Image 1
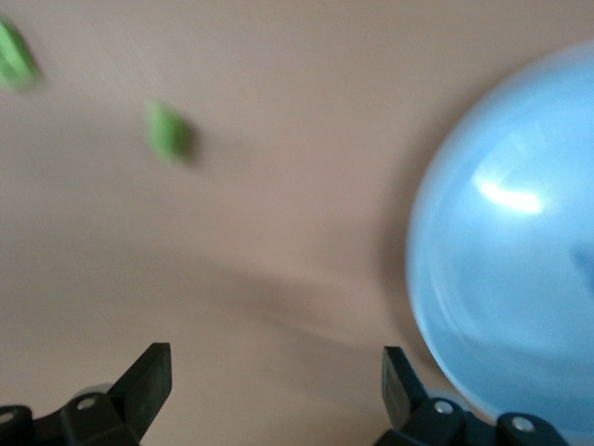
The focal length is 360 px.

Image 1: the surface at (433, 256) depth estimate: 7.4 in
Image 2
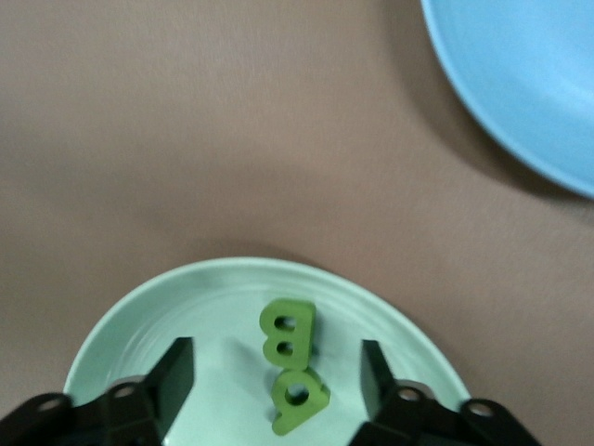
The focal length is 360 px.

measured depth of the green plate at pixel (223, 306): 6.6 in
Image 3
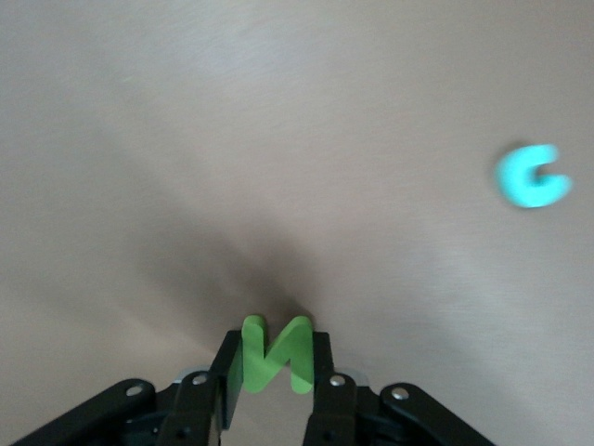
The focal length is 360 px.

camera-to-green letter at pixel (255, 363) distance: 5.9 in
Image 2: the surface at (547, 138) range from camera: 5.3 in
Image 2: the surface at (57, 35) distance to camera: 7.1 in
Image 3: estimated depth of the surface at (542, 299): 6.3 in
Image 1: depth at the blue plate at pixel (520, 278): 7.6 in
